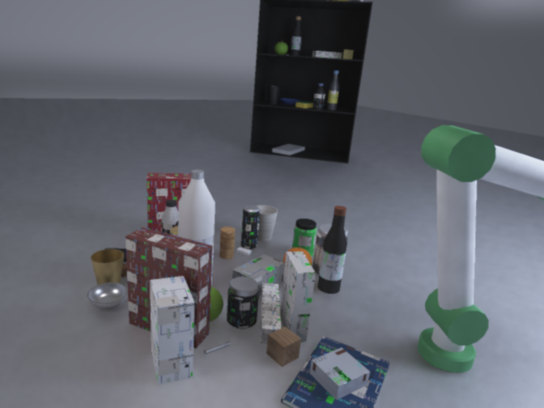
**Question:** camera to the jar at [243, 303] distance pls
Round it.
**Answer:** 87 cm

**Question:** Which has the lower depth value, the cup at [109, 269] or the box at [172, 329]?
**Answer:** The box

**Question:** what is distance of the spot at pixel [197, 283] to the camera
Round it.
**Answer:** 77 cm

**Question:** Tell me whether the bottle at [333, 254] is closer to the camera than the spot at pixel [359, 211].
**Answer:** Yep

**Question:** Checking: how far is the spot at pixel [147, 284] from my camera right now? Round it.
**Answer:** 82 cm

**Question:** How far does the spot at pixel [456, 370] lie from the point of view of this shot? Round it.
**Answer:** 83 cm

